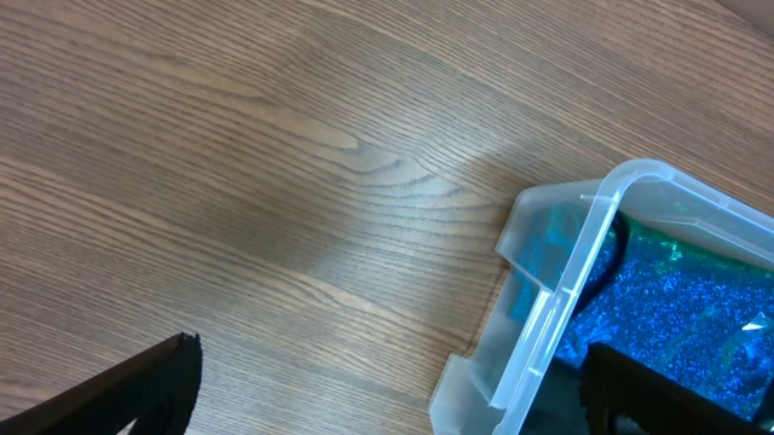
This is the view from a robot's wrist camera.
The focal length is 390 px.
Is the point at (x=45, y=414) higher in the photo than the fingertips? No.
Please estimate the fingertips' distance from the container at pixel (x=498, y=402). Approx. 0.174 m.
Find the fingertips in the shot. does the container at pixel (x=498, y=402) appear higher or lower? Lower.
